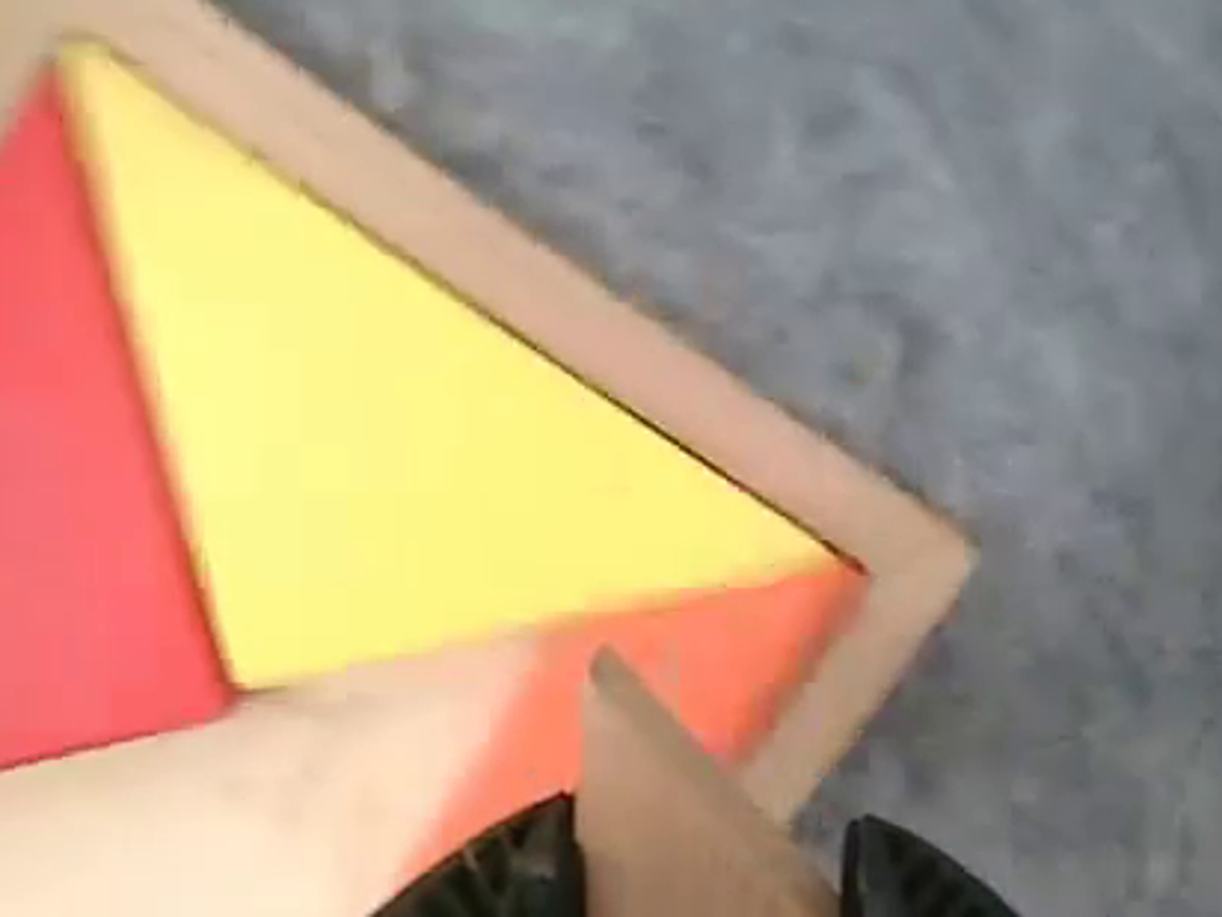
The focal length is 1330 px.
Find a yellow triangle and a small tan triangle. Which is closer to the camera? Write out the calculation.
Yellow triangle: at (401, 485), depth ≈ 15.1 cm
Small tan triangle: at (710, 909), depth ≈ 11.7 cm
Comparison: 11.7 < 15.1
Closer to the camera: small tan triangle
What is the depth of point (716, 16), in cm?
15.2
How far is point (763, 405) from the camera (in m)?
0.15
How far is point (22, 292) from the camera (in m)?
0.14
